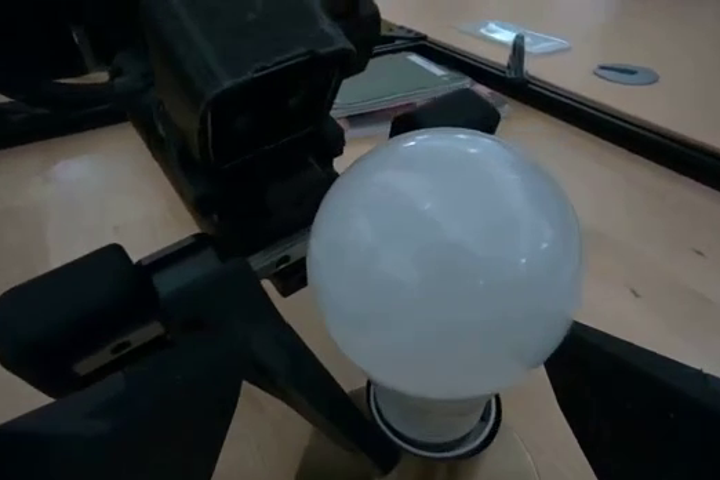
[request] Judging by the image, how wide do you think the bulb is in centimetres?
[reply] Close to 5.4cm.
